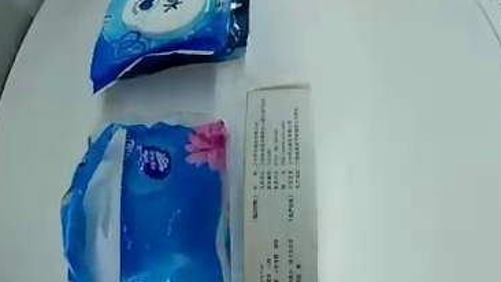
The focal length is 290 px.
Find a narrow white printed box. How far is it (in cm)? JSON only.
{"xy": [281, 281], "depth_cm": 9.9}
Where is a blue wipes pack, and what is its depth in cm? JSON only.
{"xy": [144, 212], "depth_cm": 11.7}
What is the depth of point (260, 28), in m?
0.208
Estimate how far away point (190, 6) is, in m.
0.175
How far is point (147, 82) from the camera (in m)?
0.202
